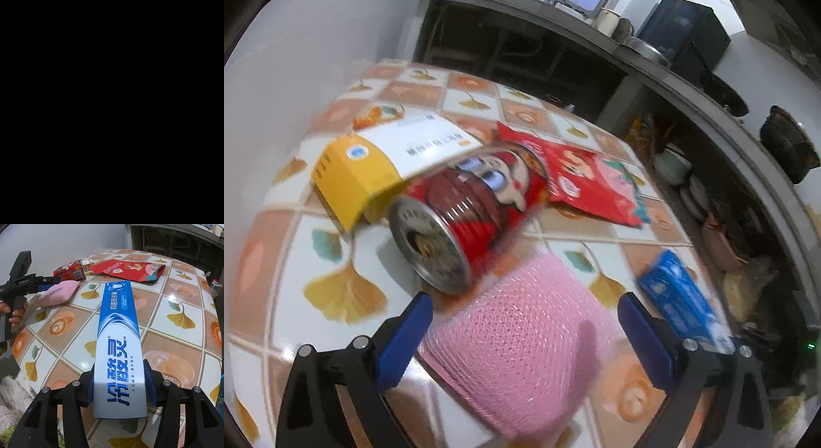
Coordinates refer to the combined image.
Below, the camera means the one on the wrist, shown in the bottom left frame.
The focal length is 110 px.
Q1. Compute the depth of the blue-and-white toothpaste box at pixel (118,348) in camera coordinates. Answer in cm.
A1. 10.7 cm

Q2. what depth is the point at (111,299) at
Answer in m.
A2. 0.152 m

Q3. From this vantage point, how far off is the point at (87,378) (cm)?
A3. 8.7 cm

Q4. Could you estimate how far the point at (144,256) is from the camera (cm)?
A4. 36.0 cm

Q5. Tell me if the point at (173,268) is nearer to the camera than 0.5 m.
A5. yes

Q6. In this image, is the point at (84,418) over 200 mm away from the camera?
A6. no

